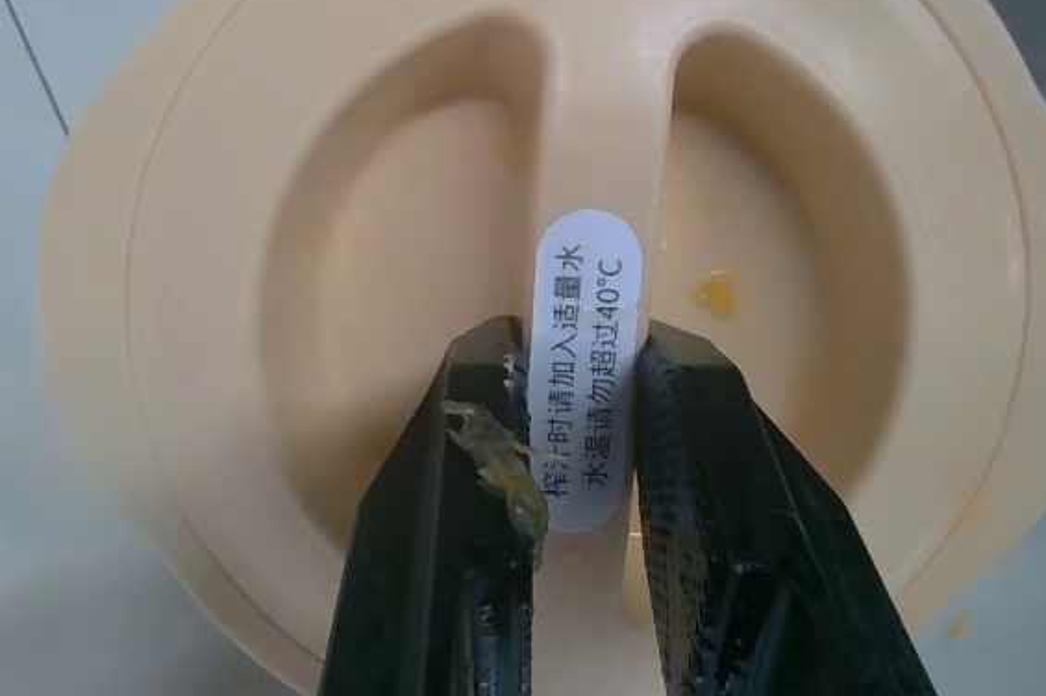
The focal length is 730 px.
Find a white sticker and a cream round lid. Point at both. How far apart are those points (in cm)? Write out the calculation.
White sticker: at (587, 254), depth ≈ 8.9 cm
Cream round lid: at (463, 43), depth ≈ 9.7 cm
Offset across the image ≈ 3.3 cm
Depth offset = 9.7 − 8.9 = 0.8 cm
Distance = √(offset across the image² + depth offset²) = √(3.3² + 0.8²) = 3.4 cm
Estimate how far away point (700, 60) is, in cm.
10.0
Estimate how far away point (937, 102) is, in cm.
9.8
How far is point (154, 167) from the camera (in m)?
0.094
